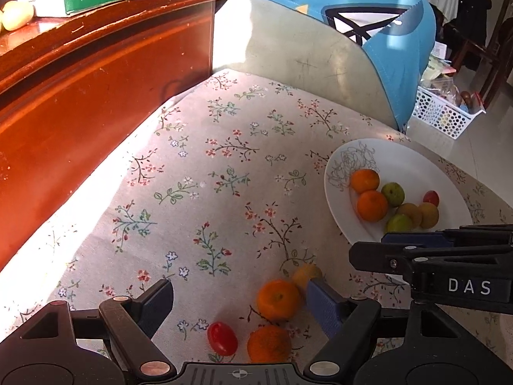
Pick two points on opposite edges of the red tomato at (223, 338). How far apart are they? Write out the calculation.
Real span: about 2.0 cm
Edges: (209, 345), (235, 333)
Span in pixels = sqrt((235 - 209)^2 + (345 - 333)^2) = 29 px
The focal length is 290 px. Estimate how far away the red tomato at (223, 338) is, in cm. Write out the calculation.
Depth = focal length * real span / span in pixels = 290 * 2.0 / 29 = 20.0 cm
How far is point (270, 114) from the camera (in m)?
0.37
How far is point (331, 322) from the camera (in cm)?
11.1
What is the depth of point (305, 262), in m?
0.25
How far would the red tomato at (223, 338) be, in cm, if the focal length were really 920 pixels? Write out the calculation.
Depth = focal length * real span / span in pixels = 920 * 2.0 / 29 = 63.4 cm
